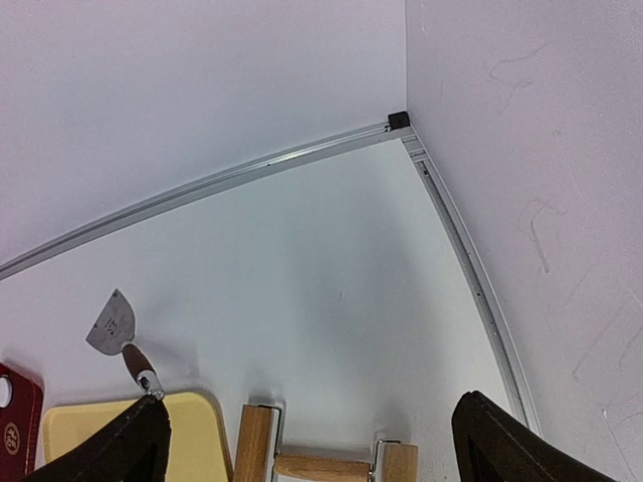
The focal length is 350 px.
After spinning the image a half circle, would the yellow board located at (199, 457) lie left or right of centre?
right
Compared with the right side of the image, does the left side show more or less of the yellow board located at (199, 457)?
more
